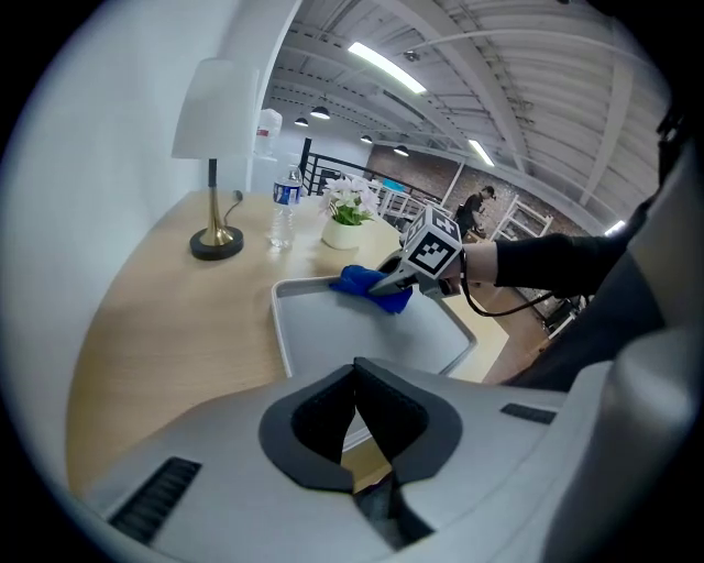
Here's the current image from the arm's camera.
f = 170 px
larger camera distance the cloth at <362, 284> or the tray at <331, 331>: the cloth
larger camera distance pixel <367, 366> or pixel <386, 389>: pixel <367, 366>
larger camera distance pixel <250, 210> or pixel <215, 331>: pixel <250, 210>
